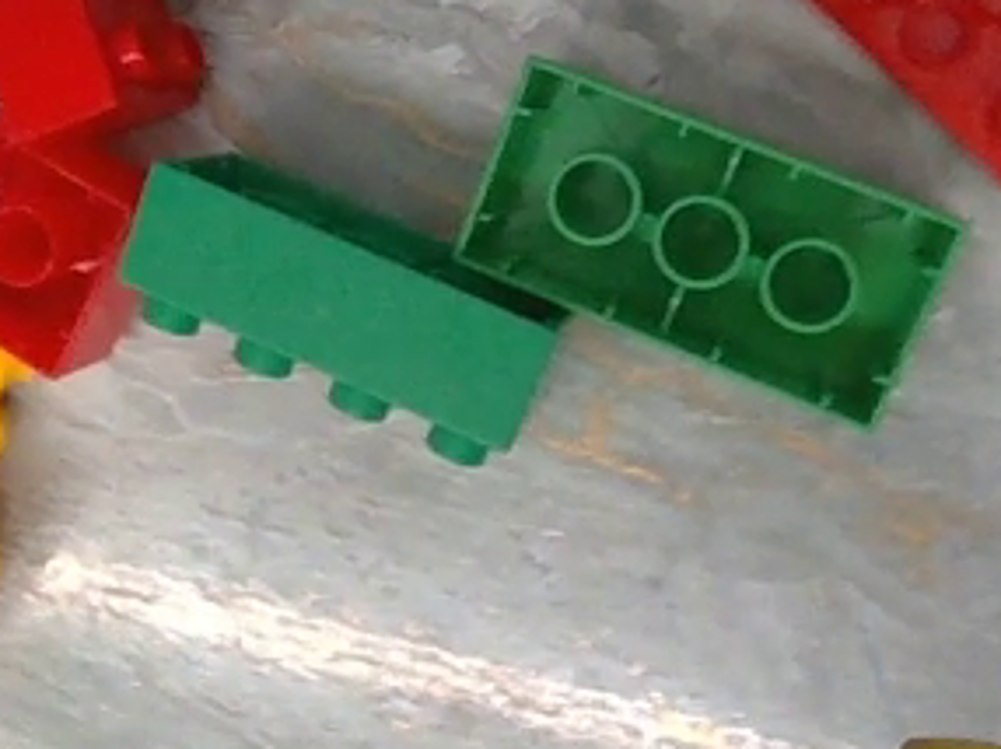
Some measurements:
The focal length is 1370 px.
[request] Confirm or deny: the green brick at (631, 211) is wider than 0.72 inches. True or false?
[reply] true
